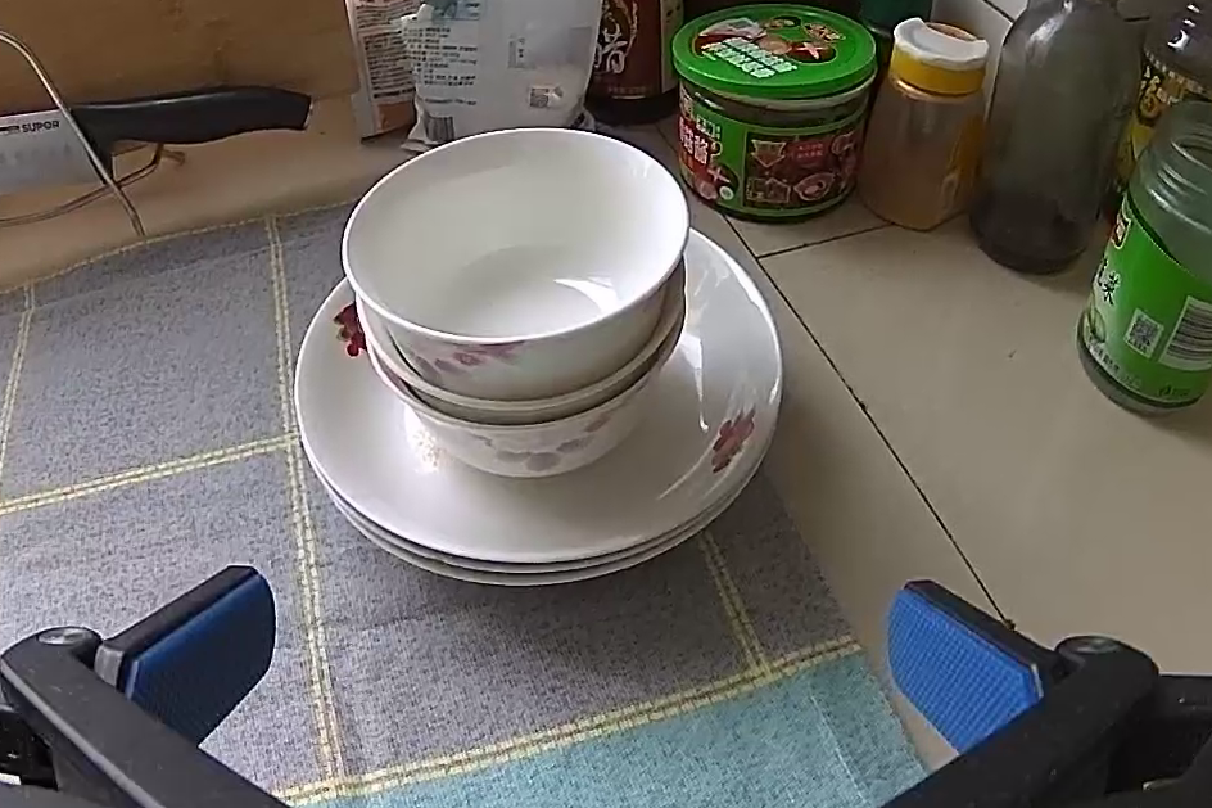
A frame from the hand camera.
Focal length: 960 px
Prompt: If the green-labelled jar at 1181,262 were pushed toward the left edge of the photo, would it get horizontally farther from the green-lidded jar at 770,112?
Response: no

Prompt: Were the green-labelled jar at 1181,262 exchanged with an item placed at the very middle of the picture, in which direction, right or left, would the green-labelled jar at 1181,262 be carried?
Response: left

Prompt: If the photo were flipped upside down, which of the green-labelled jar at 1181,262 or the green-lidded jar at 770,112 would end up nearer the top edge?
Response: the green-labelled jar

